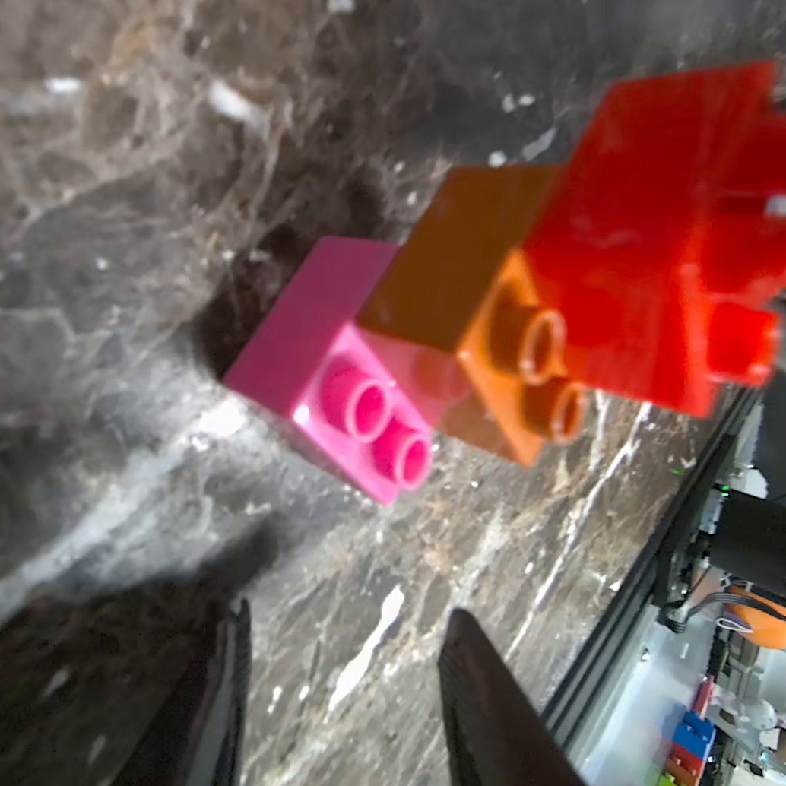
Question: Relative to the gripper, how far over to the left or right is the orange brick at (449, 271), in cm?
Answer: right by 1.6 centimeters

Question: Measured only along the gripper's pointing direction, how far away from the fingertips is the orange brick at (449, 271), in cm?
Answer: 0.8 centimeters

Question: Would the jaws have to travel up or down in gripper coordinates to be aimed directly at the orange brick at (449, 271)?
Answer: up

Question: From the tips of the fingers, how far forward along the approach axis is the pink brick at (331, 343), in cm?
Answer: 0.6 centimeters

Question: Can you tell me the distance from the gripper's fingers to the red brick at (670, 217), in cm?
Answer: 8.3 centimeters

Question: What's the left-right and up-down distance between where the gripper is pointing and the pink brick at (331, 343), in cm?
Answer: left by 0.1 centimeters / up by 5.3 centimeters

